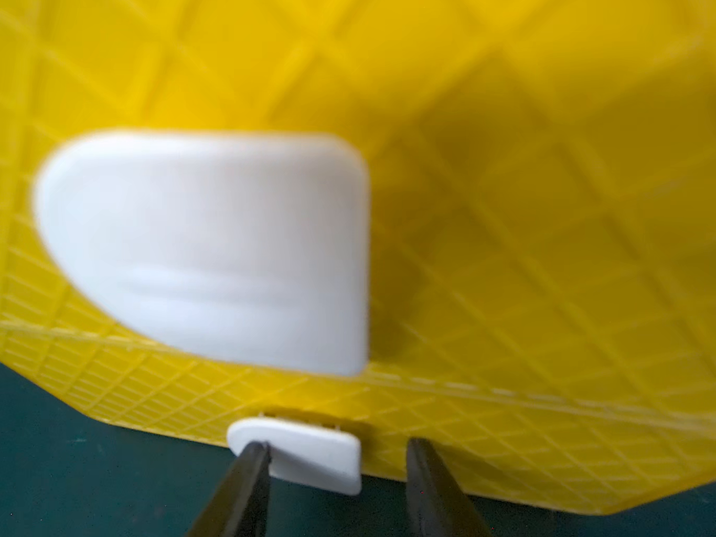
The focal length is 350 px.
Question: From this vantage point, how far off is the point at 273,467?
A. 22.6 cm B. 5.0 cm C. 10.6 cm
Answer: C

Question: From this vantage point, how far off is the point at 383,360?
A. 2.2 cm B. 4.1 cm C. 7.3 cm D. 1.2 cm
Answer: C

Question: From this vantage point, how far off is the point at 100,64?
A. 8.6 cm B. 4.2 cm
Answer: B

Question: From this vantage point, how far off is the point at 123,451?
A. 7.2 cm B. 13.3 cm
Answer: B

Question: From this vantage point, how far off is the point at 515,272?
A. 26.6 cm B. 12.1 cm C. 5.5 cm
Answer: C

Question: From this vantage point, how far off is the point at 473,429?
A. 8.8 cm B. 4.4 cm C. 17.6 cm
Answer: A

